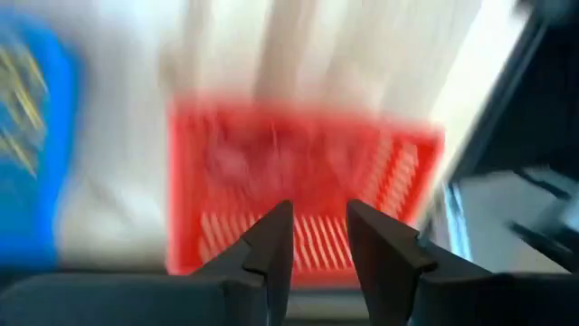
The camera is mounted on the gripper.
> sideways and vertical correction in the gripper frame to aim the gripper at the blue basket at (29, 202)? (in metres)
0.159 m left, then 0.020 m down
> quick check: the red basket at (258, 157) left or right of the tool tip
Left
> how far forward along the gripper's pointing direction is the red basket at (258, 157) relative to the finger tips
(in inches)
4.1 in
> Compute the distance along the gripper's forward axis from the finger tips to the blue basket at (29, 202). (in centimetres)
5.0 cm
